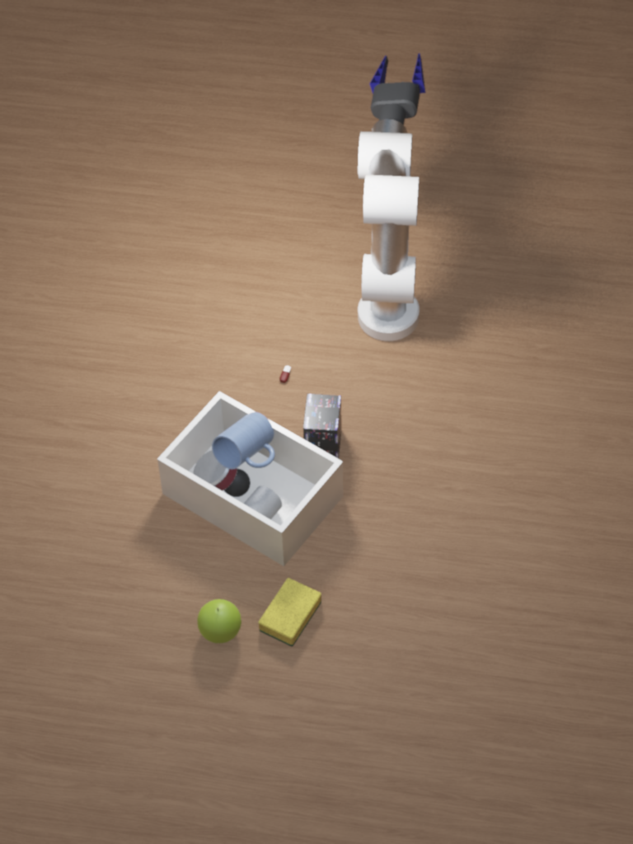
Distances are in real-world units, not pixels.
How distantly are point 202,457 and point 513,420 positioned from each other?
2.105ft

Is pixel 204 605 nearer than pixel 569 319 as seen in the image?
Yes

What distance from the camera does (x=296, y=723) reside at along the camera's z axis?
3852mm

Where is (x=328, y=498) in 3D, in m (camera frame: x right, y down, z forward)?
(0.023, 0.149, 4.083)

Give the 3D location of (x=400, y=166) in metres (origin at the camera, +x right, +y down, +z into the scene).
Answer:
(0.172, -0.522, 4.258)

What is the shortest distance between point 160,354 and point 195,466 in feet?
1.154

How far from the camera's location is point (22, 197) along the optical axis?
464.4cm

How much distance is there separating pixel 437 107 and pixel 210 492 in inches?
48.75

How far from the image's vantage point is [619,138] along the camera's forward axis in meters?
4.710

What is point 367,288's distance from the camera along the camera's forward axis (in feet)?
14.016

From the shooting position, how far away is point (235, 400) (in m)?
4.145

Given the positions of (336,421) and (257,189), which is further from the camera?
(257,189)

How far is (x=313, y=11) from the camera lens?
497.8cm

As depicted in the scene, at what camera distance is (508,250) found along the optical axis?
14.834ft

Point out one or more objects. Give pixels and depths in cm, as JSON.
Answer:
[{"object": "box", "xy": [323, 422], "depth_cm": 411.4}, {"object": "ball", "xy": [239, 485], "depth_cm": 410.9}]

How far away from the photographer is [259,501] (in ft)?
13.347

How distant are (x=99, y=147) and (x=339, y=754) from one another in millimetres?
1625

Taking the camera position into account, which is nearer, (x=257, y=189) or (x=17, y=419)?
(x=17, y=419)
